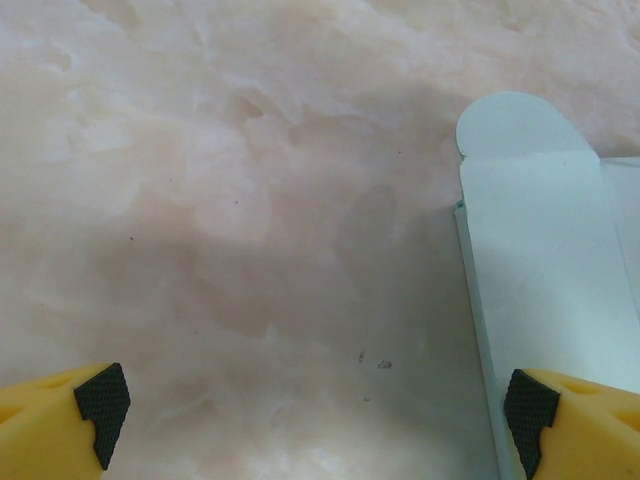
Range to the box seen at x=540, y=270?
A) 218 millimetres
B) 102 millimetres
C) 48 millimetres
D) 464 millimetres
B) 102 millimetres

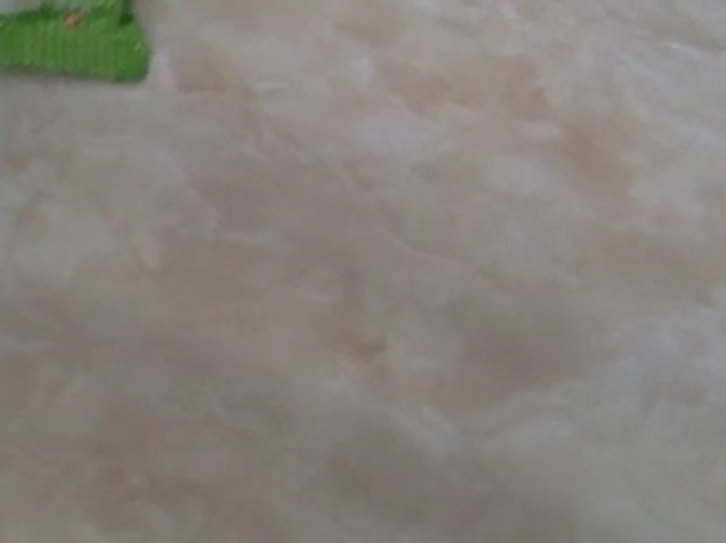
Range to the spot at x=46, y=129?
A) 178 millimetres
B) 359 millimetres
B) 359 millimetres

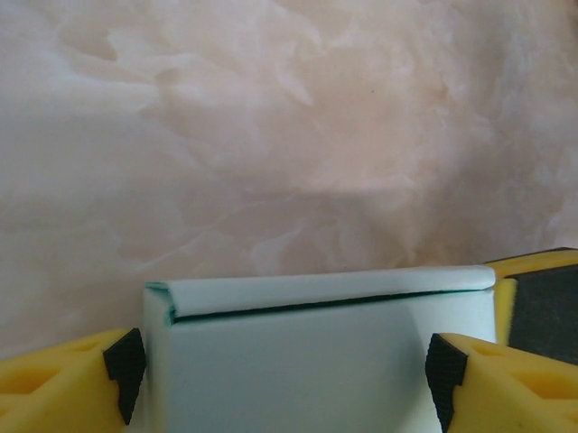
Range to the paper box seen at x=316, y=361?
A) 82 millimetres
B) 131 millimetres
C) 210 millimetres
A) 82 millimetres

